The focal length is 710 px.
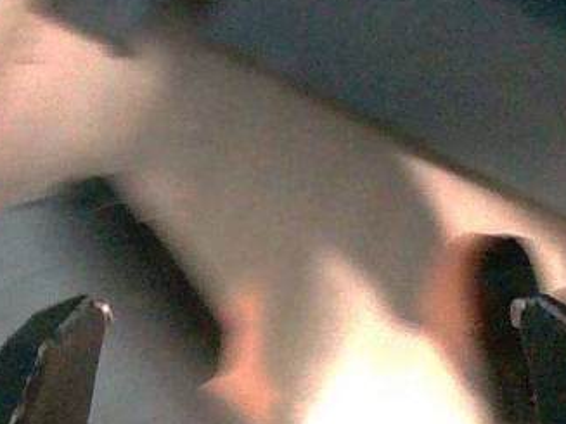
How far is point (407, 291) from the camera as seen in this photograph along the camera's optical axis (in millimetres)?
649

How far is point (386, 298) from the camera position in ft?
2.098

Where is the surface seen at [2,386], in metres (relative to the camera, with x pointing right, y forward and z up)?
(-0.033, 0.081, -0.020)

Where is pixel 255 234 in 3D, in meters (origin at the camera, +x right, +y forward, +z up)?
(-0.025, 0.612, -0.019)

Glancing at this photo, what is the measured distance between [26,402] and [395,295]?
58.1 cm

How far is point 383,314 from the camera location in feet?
2.081

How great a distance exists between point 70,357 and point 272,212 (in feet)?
1.733

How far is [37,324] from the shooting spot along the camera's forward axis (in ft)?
0.307

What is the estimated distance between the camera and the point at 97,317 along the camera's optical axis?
10.8 centimetres

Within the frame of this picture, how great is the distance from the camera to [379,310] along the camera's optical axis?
634 mm

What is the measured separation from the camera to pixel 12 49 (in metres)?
0.568

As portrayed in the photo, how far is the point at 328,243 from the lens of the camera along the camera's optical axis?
63.2cm

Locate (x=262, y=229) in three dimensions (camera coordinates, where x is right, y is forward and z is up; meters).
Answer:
(-0.019, 0.616, -0.015)

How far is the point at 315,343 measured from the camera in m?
0.605
